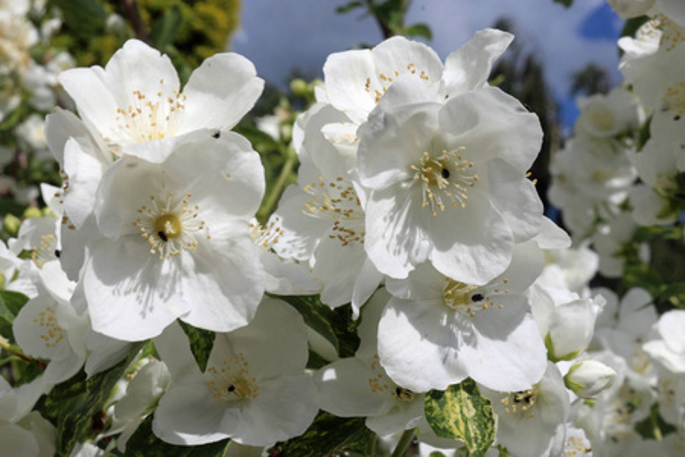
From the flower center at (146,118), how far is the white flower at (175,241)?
2.7 centimetres
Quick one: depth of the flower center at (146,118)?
20.8 centimetres
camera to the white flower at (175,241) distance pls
19.8 centimetres
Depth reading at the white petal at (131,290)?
19.1 centimetres
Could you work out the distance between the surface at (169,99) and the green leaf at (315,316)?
5.3 centimetres
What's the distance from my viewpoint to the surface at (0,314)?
24.0 centimetres
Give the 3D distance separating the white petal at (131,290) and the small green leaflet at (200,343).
1.6 centimetres
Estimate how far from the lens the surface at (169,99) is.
21.0 centimetres
